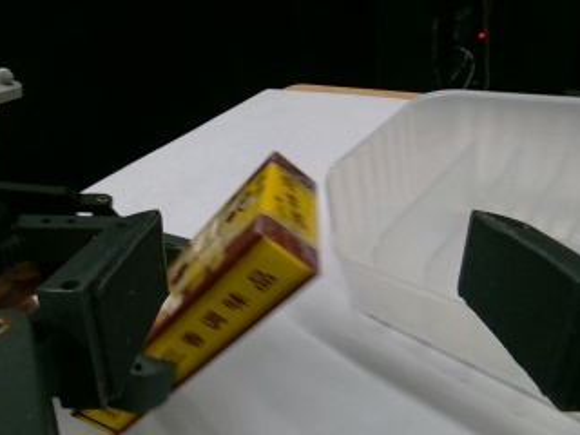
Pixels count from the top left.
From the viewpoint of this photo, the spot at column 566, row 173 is 9 inches away.
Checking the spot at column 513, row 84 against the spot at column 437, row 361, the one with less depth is the spot at column 437, row 361.
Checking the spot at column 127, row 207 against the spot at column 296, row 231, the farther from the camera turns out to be the spot at column 127, row 207.
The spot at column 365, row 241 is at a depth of 10 inches.
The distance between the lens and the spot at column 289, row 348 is 9 inches.
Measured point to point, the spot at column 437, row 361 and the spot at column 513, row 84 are 71 inches apart.
